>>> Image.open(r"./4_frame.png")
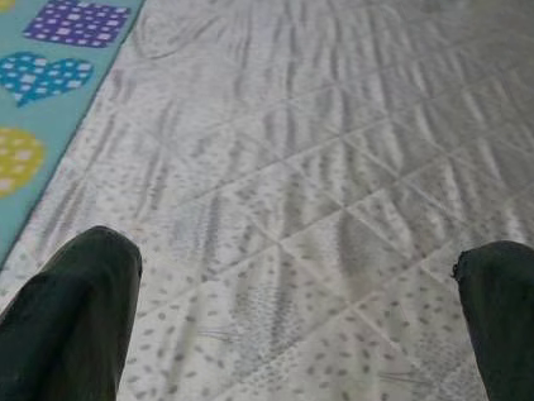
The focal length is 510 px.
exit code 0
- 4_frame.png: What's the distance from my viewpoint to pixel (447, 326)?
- Roughly 18.6 inches
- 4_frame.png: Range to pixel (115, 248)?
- Roughly 3.5 inches
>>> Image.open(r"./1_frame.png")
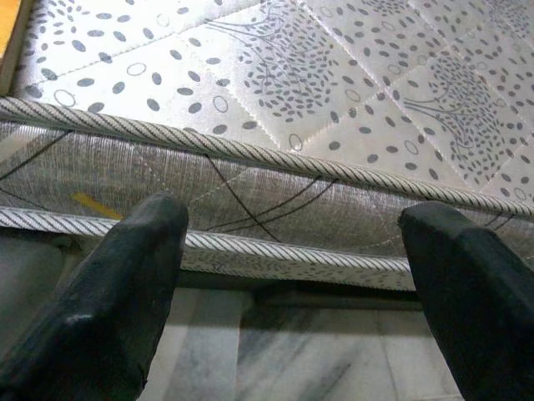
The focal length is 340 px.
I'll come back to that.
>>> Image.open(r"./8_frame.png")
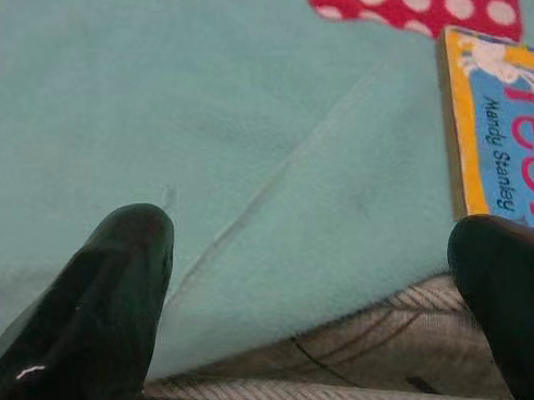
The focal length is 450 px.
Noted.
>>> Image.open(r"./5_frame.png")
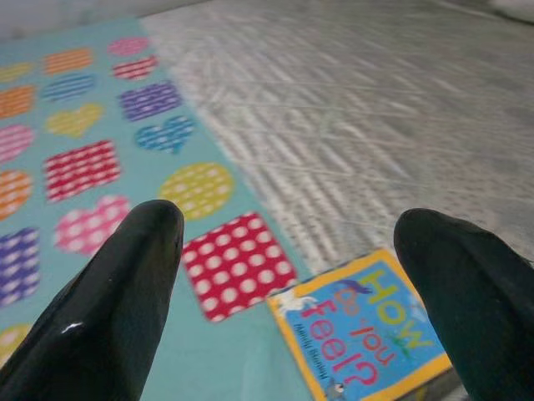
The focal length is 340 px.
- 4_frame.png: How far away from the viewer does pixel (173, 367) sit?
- Roughly 16.0 inches
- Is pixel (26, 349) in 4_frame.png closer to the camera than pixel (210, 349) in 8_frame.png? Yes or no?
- Yes
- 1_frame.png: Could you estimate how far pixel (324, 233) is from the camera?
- Roughly 9.1 inches
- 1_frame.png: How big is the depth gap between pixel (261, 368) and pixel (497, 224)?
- Roughly 12.4 inches
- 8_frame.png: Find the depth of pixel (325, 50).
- Roughly 9.4 inches
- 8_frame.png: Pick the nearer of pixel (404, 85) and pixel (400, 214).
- Pixel (400, 214)
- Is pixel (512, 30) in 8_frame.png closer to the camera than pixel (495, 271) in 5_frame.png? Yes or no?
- No
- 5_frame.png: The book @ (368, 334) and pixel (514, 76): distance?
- Roughly 28.8 inches
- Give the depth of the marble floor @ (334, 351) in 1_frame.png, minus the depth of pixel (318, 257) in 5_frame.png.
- 5.1 inches
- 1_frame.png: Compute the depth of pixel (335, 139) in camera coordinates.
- Roughly 8.5 inches
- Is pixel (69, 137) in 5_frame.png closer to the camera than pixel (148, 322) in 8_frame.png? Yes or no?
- No
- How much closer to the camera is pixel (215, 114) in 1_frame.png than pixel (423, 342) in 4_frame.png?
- 10.2 inches
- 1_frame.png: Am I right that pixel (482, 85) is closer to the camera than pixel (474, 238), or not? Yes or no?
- No
